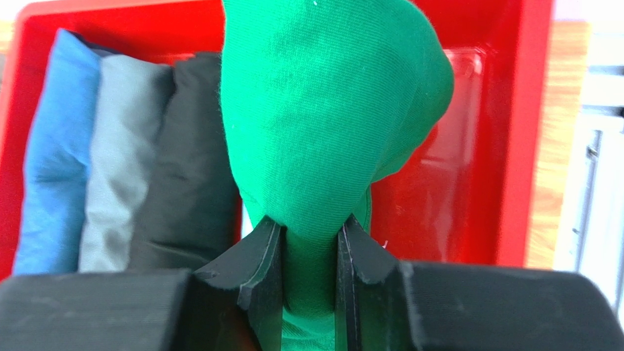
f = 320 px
From the viewpoint of this photo, point <206, 197> is 25 centimeters away.
From the viewpoint of this photo, point <445, 39> is 24 centimeters away.
From the viewpoint of this photo, the rolled bright-green cotton t-shirt near <330, 110> is 9 centimeters away.
From the viewpoint of this photo, point <326, 191> is 10 centimeters away.
From the viewpoint of this photo, point <479, 84> is 24 centimeters away.
From the viewpoint of this photo, point <401, 104> is 10 centimeters away.
Point <18, 272> is at a depth of 29 centimeters.
